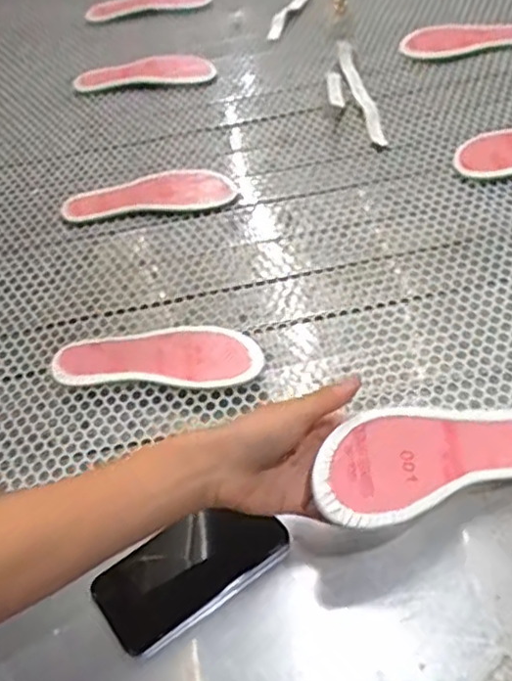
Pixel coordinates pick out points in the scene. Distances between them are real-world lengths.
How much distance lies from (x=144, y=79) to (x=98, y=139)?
13.5cm

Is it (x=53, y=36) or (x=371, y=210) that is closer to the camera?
(x=371, y=210)

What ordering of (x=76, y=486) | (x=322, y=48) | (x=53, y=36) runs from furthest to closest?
(x=53, y=36)
(x=322, y=48)
(x=76, y=486)

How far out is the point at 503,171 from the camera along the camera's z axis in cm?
88.4

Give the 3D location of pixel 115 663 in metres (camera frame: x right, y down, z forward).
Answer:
(-0.110, 0.253, 0.511)

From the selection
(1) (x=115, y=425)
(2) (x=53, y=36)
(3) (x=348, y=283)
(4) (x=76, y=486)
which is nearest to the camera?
(4) (x=76, y=486)

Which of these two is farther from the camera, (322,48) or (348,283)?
(322,48)

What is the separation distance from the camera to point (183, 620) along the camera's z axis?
523mm

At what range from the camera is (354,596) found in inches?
20.89

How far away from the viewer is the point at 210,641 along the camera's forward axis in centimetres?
51.5

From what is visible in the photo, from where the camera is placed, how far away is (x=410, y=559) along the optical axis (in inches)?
21.57

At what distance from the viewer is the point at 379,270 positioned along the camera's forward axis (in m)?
0.820

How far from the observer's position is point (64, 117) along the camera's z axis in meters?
1.124

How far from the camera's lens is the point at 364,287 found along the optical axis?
0.807 m

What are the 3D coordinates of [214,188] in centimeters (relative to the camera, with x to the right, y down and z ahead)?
(-5.6, -20.5, 93.2)

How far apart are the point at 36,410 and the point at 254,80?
2.116 ft

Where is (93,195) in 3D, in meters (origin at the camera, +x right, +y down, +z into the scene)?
(-0.227, -0.202, 0.959)

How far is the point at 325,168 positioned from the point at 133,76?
39.0 cm

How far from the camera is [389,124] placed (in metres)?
0.984

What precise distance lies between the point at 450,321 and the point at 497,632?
34.8 centimetres

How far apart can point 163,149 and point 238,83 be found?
7.47 inches

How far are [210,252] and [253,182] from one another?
13.1 centimetres

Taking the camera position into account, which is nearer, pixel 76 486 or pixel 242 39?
pixel 76 486
